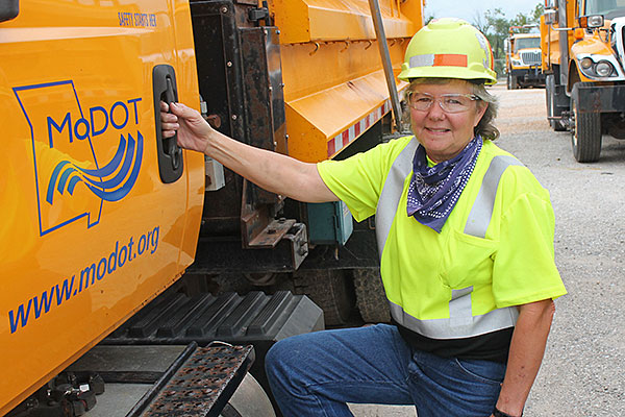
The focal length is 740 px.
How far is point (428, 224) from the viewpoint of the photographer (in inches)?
82.5

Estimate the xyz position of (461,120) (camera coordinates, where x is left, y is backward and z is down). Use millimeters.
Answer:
(-437, -2158, -257)

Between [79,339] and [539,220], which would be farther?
[539,220]

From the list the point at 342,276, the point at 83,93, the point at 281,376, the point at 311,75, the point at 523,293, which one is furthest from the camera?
the point at 342,276

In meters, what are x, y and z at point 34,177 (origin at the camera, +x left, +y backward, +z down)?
(0.50, -1.34, -0.06)

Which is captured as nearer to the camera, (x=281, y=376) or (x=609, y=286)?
(x=281, y=376)

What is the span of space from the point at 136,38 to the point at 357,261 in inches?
86.5

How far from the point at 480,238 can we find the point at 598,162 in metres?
8.29

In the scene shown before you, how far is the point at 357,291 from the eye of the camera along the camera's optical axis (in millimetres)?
4176

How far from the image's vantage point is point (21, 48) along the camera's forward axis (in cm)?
131

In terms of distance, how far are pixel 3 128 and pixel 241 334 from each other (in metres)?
1.44

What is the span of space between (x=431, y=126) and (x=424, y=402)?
0.84 metres

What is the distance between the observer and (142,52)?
176cm

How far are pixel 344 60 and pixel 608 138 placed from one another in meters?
9.04

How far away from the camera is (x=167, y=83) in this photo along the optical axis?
74.8 inches

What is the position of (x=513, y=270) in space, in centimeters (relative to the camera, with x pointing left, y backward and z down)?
(-54, -199, 17)

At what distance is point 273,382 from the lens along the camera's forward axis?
2.42 meters

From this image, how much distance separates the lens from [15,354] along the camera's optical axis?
1.35 meters

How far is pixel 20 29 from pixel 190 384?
111 centimetres

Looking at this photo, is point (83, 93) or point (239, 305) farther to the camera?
point (239, 305)

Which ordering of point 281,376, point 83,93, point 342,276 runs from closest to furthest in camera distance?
point 83,93 → point 281,376 → point 342,276

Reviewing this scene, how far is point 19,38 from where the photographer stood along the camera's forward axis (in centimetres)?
131

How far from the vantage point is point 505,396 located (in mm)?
2029
